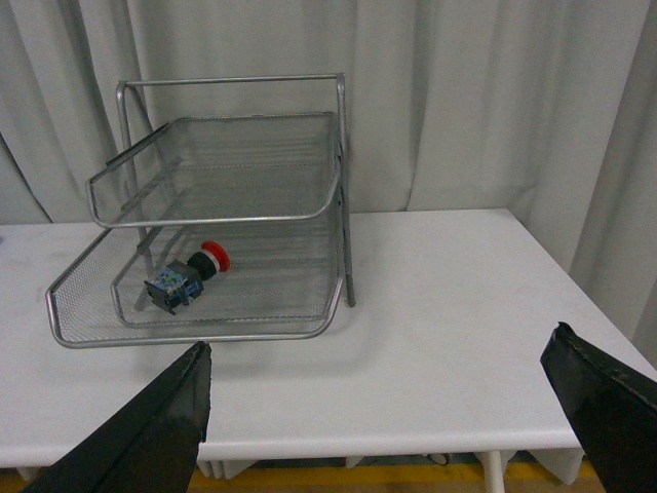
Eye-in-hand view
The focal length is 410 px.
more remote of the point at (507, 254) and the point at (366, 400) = The point at (507, 254).
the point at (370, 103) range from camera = 25.4 inches.
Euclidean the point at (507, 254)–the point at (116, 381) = 21.9 inches.
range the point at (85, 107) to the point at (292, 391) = 21.4 inches.
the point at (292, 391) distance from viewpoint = 16.4 inches.
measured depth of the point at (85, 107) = 24.8 inches.
